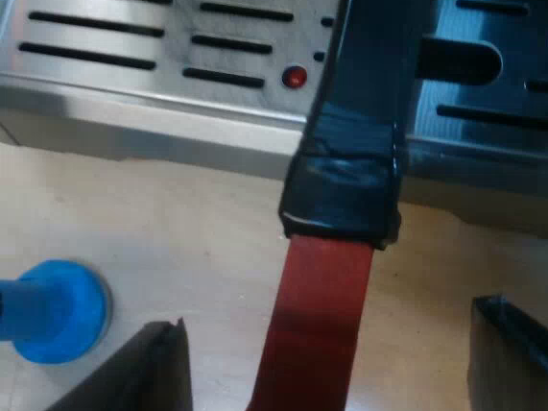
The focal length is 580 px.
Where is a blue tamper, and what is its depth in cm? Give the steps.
Pixel: (56, 308)
Edge pixels: (55, 260), (55, 363)
Size in pixels = 363 − 260 = 103 px
Physical size ≈ 5.0 cm
Depth = focal length × physical size / size in pixels = 580 × 5.0 / 103 = 28.2 cm
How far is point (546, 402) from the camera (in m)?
0.08
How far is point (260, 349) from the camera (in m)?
0.29
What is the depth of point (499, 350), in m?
0.10
